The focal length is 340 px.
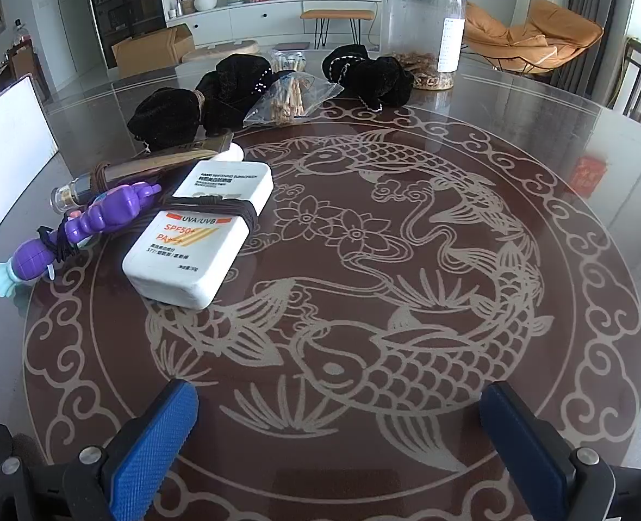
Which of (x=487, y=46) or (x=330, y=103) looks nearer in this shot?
(x=330, y=103)

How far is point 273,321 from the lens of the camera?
0.13 m

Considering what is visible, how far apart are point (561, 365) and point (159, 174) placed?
0.23 meters

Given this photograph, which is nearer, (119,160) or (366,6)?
(119,160)

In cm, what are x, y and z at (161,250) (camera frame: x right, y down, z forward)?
(-7.0, -0.5, 13.5)

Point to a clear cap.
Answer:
(66, 196)

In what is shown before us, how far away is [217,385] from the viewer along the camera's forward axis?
0.370 ft

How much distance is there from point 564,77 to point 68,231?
2.70 metres

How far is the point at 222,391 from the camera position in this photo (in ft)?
0.37

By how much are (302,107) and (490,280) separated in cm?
16.7

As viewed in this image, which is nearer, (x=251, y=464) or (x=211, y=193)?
(x=251, y=464)

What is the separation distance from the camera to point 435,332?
124 mm

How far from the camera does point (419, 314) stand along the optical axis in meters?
0.13

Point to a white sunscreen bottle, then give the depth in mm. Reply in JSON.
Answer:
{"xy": [201, 235], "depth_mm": 140}

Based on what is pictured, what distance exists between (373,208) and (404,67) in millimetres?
203

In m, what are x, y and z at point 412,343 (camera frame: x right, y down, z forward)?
(0.035, 0.031, 0.121)

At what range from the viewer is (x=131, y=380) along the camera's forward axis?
4.47 inches

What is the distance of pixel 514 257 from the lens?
14.7 cm

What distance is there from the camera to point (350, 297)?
0.14 meters
